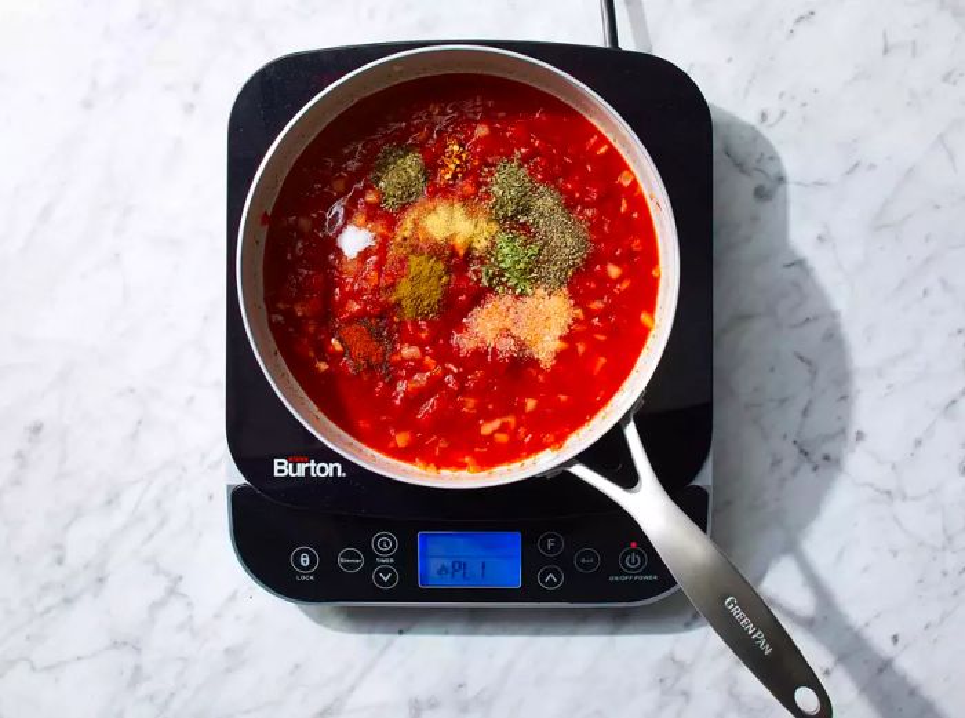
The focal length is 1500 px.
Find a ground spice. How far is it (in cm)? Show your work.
Position in the image: (542, 222)
Edges: (499, 163), (572, 273)
Size in the image = √((572 − 499)² + (273 − 163)²) = 132 px
Real size ≈ 7.9 cm
Depth = focal length × real size / size in the image = 1500 × 7.9 / 132 = 89.8 cm
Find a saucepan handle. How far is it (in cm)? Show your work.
Position in the image: (717, 589)
Edges: (623, 423), (822, 715)
Size in the image = √((822 − 623)² + (715 − 423)²) = 353 px
Real size ≈ 20.1 cm
Depth = focal length × real size / size in the image = 1500 × 20.1 / 353 = 85.4 cm
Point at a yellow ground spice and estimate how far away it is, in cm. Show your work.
Position in the image: (520, 324)
Edges: (456, 335), (572, 317)
Size in the image = √((572 − 456)² + (335 − 317)²) = 117 px
Real size ≈ 7.0 cm
Depth = focal length × real size / size in the image = 1500 × 7.0 / 117 = 89.7 cm
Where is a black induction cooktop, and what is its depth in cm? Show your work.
Position in the image: (499, 525)
Edges: (363, 600), (665, 62)
Size in the image = √((665 − 363)² + (600 − 62)²) = 617 px
Real size ≈ 39.2 cm
Depth = focal length × real size / size in the image = 1500 × 39.2 / 617 = 95.3 cm
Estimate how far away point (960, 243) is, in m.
1.005
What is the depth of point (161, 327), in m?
1.003
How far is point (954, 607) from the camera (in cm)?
101.2
